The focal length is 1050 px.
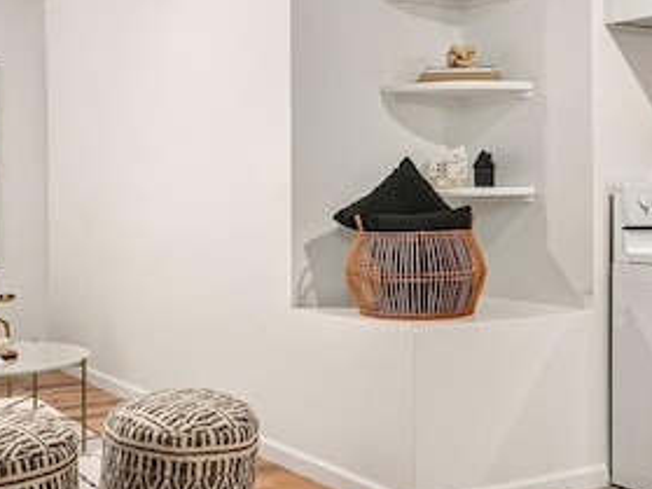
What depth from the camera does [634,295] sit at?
4103 millimetres

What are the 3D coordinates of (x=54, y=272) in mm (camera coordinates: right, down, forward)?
(-1759, 179, 6789)

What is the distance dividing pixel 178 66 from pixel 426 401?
2295 mm

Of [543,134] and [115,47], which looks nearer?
[543,134]

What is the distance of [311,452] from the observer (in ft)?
14.0

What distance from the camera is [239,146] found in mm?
4661

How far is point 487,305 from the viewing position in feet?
14.5

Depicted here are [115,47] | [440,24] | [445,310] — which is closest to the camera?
[445,310]

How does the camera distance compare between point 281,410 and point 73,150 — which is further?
point 73,150

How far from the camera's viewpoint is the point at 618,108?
165 inches

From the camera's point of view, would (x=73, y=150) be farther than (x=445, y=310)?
Yes

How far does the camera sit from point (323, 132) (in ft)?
14.3

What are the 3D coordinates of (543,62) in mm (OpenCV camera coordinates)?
(902, -759, 4349)

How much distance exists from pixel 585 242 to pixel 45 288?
3978 mm

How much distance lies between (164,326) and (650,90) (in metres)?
2.63

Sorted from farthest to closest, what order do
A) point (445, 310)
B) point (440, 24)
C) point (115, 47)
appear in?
point (115, 47) → point (440, 24) → point (445, 310)

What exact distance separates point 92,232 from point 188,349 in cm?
141

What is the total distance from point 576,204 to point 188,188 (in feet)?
6.29

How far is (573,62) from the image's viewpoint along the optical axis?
13.8ft

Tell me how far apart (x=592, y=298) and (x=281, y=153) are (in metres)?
1.38

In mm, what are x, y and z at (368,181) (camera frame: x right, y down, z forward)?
(179, -272, 4493)

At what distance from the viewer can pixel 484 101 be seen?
4.60 meters

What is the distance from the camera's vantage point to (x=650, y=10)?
394 cm
